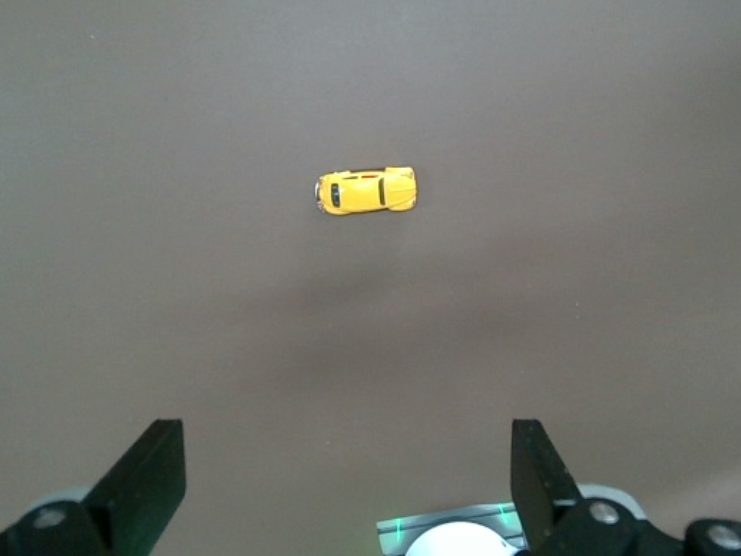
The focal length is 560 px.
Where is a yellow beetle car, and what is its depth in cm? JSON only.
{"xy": [353, 191], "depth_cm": 59.2}
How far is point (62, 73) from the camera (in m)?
0.602
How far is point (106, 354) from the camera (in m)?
0.658
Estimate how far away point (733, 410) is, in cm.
67.3
